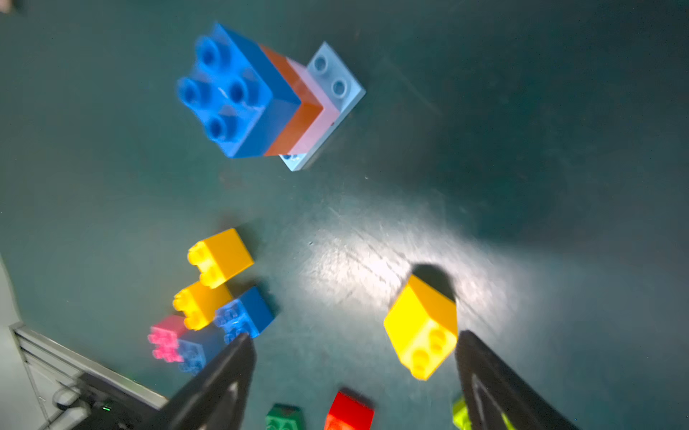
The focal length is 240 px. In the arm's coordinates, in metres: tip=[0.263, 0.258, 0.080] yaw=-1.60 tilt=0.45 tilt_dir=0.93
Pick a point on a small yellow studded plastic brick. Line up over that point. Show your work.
Small yellow studded plastic brick: pixel (197, 300)
Where the gripper would land: (388, 271)
Gap right in the image: about -0.149 m
Gap up in the image: about -0.038 m
Image right, in the arm's axes = (cos(yaw), sin(yaw)) = (cos(-1.60), sin(-1.60)) = (-0.029, -1.000)
Image up, in the arm's axes = (-sin(yaw), cos(yaw)) = (1.000, -0.029)
Move = gap right * image right + gap up * image up = -0.149 * (-0.029, -1.000) + (-0.038) * (1.000, -0.029) = (-0.034, 0.150) m
Target = tip + move = (0.263, 0.258) + (-0.034, 0.150) = (0.229, 0.408) m
Length of the move = sqrt((-0.034)^2 + 0.150^2) = 0.154 m
Already lined up (within 0.02 m)? 0.154 >= 0.02, so no
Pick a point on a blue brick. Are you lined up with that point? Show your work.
Blue brick: pixel (235, 90)
Where the gripper would land: (388, 271)
Gap right in the image: about -0.047 m
Gap up in the image: about 0.092 m
Image right, in the arm's axes = (cos(yaw), sin(yaw)) = (cos(-1.60), sin(-1.60)) = (-0.029, -1.000)
Image up, in the arm's axes = (-sin(yaw), cos(yaw)) = (1.000, -0.029)
Move = gap right * image right + gap up * image up = -0.047 * (-0.029, -1.000) + 0.092 * (1.000, -0.029) = (0.093, 0.044) m
Target = tip + move = (0.263, 0.258) + (0.093, 0.044) = (0.356, 0.302) m
Length of the move = sqrt(0.093^2 + 0.044^2) = 0.103 m
Lined up (within 0.02 m)? 0.103 >= 0.02, so no
